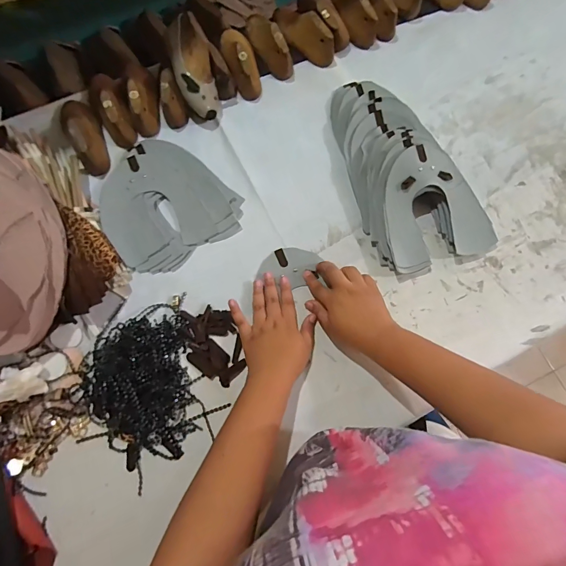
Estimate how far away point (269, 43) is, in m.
0.593
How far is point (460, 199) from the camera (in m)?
0.488
